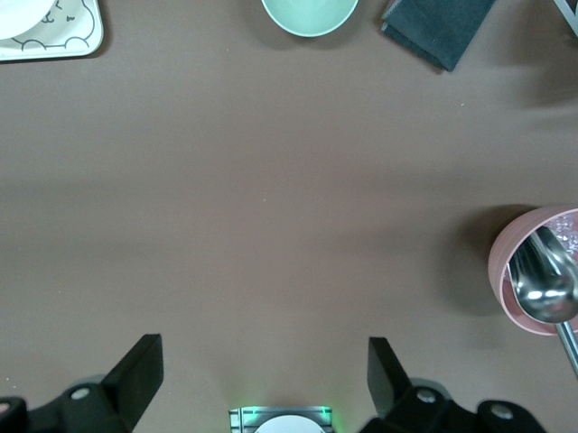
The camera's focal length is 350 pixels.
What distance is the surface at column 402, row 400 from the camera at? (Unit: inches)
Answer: 4.1
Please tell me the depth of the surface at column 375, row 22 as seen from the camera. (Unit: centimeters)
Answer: 45.6
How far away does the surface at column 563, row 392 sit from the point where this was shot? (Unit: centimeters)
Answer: 66.2
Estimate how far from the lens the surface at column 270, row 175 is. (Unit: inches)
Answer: 20.4
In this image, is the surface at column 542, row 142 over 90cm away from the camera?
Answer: no
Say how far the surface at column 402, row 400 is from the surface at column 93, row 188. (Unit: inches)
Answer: 21.2
